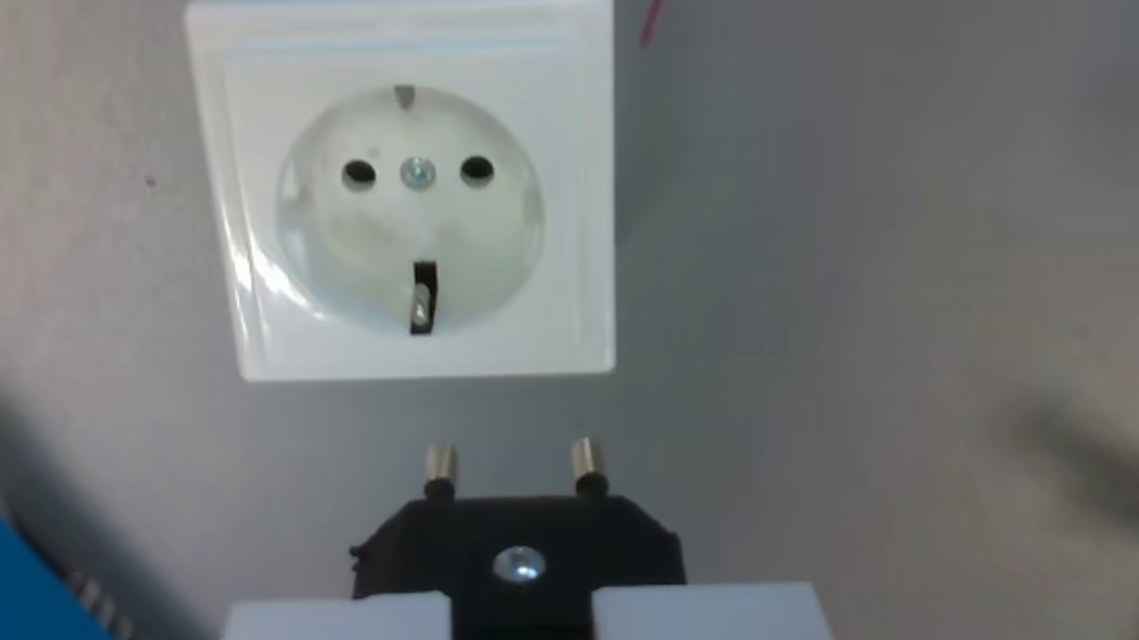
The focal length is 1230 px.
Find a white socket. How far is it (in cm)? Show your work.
Location: (407, 109)
Endpoints: (209, 162), (612, 148)
Apparent size = sqrt((612 - 209)**2 + (162 - 148)**2) = 403 px
True size ~ 5.8 cm
Distance = focal length * true size / apparent size = 1230 * 5.8 / 403 = 17.7 cm
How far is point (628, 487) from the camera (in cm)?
26.4
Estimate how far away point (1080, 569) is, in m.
0.27
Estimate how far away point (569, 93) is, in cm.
17.5
